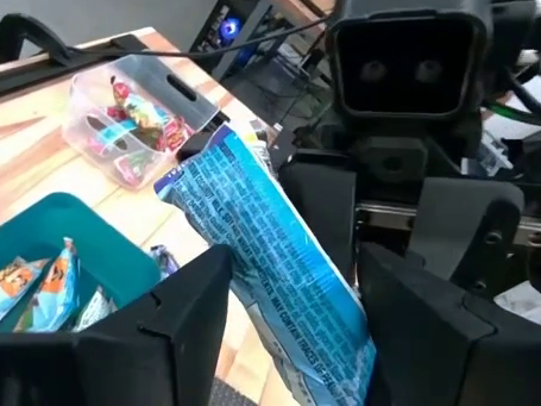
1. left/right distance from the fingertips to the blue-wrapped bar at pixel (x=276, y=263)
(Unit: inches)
0.2 to the left
